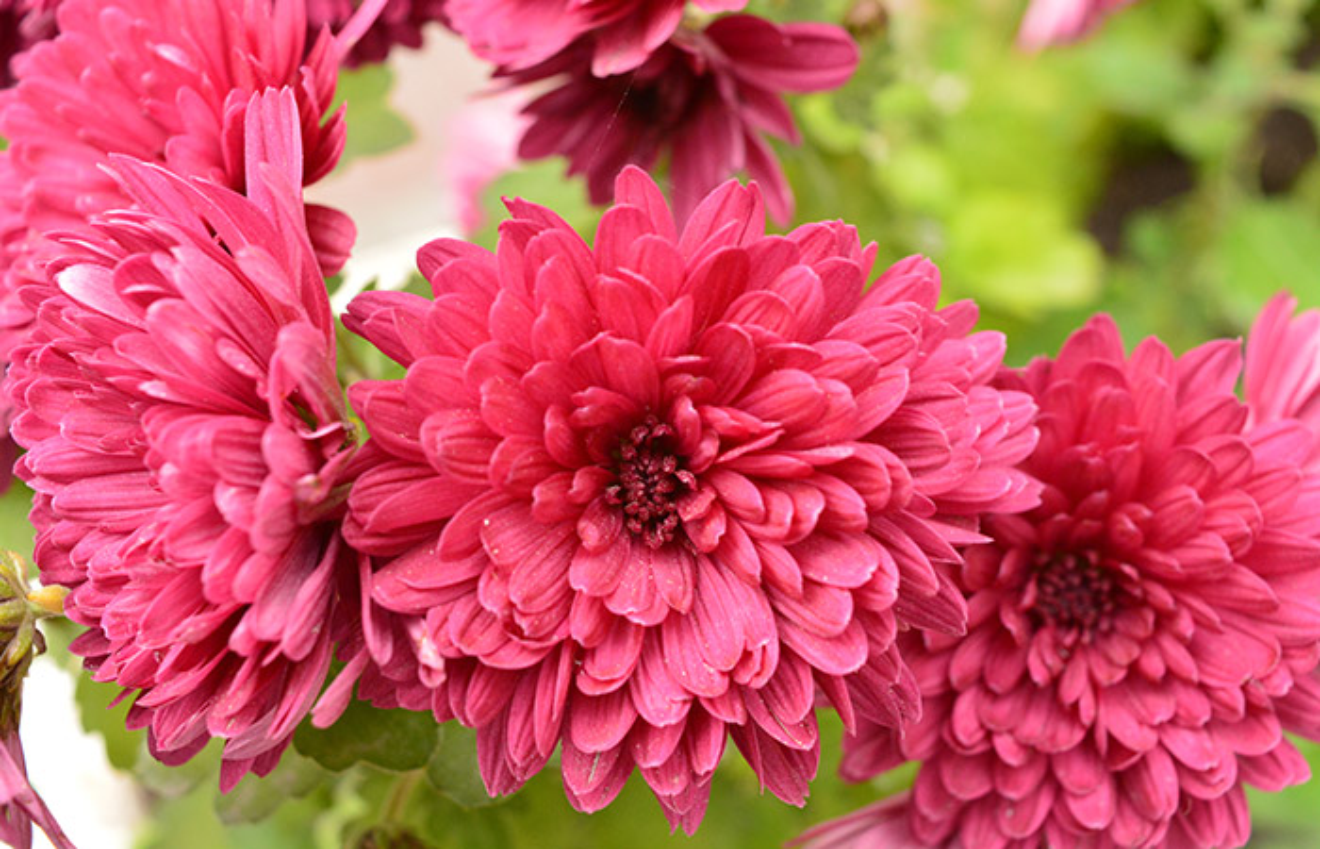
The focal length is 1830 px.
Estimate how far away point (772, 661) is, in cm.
16.2
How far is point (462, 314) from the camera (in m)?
0.16
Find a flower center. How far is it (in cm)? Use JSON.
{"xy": [649, 482], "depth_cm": 17.3}
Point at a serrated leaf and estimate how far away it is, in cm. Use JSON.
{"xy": [370, 738], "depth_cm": 19.1}
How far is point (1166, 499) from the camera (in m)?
0.18
